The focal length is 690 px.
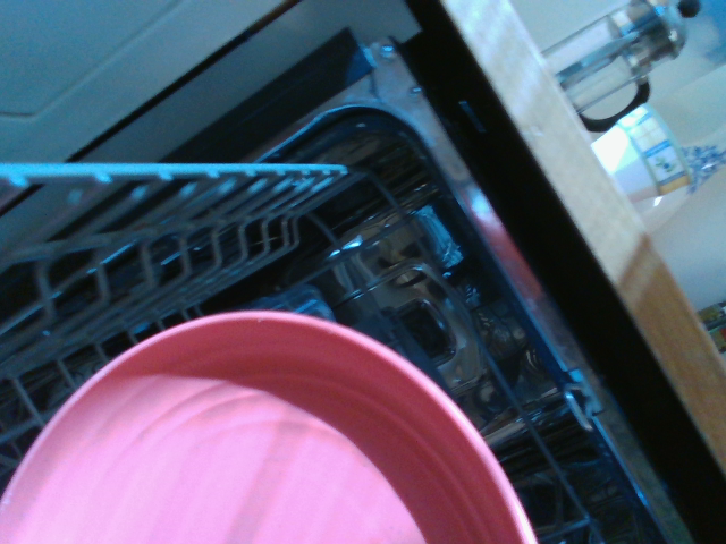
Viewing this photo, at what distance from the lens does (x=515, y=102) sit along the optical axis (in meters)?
0.311

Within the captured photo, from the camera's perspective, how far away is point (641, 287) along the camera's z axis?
316 mm

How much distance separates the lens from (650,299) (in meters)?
0.317

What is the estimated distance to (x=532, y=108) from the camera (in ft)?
1.021
